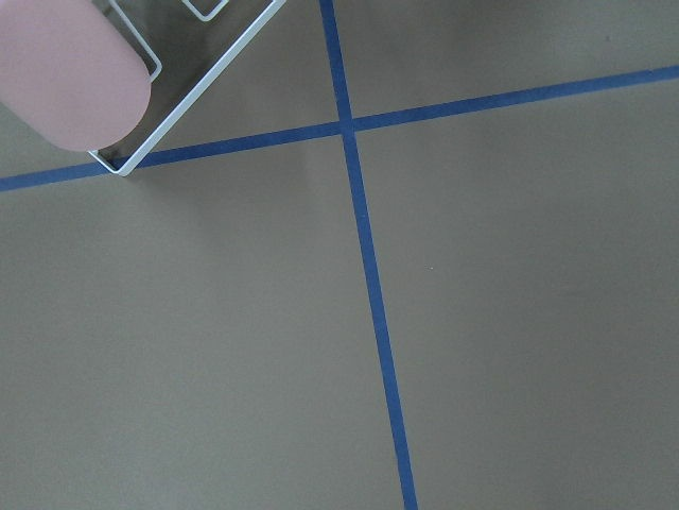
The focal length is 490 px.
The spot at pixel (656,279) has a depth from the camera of 14.8 inches.
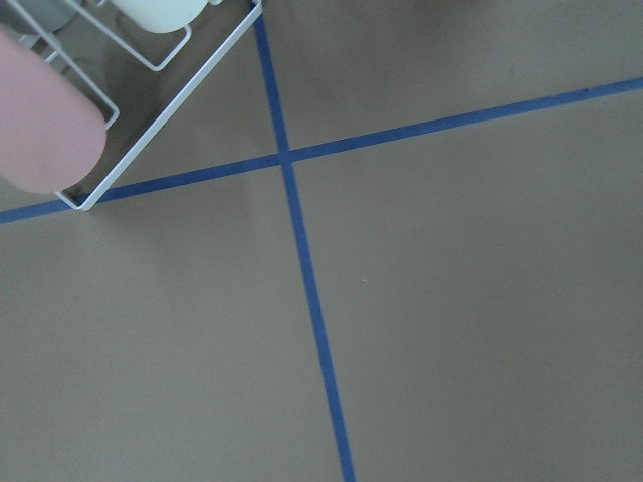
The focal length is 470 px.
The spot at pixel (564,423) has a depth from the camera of 16.3 inches.
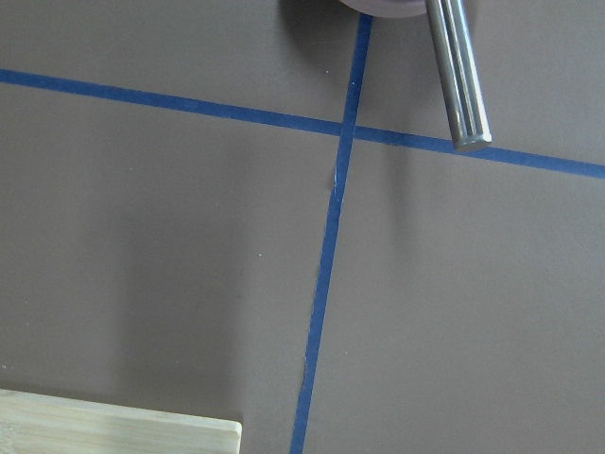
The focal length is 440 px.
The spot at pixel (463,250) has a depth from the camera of 13.5 inches.
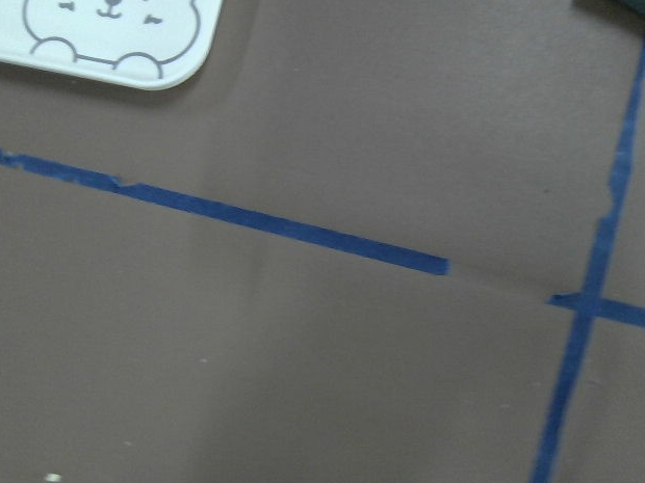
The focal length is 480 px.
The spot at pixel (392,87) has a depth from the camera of 10.5 inches.
